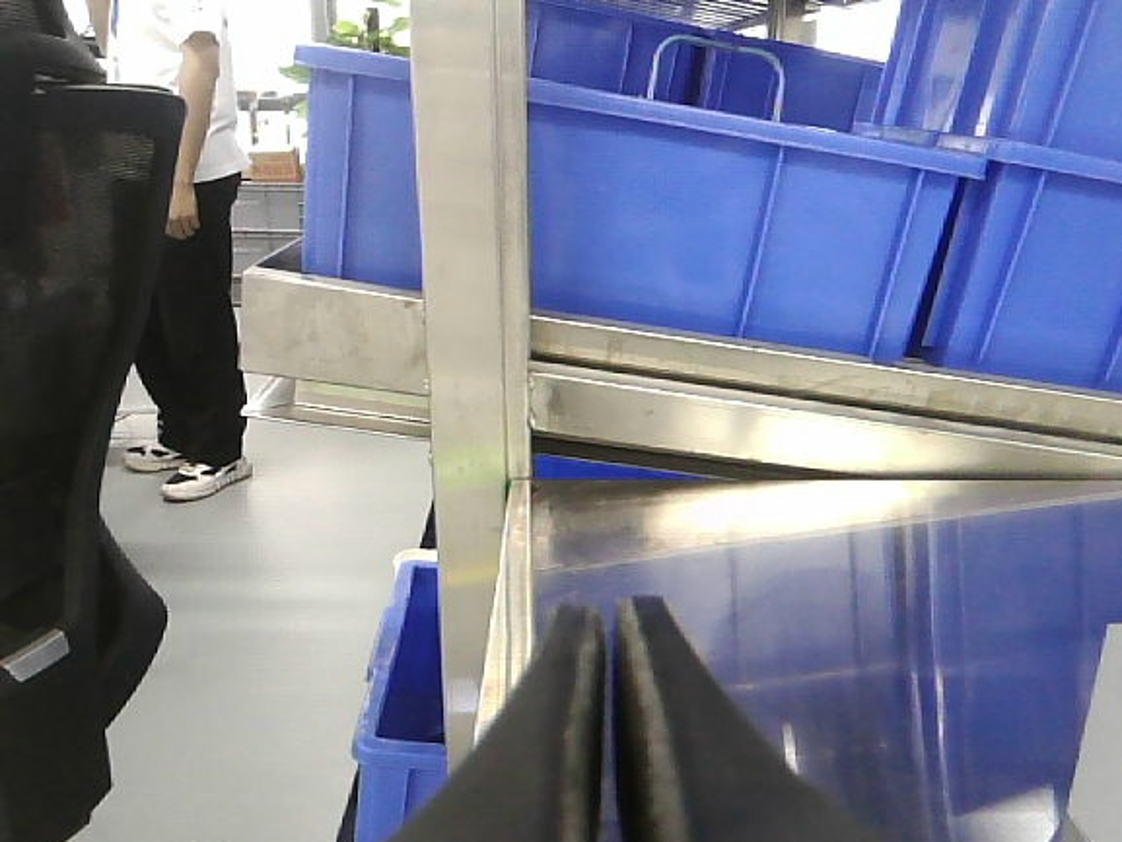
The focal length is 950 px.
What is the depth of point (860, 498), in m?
0.616
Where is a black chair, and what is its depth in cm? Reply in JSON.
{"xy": [78, 489], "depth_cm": 87.3}
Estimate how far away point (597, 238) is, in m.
0.673
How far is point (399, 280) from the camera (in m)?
0.671
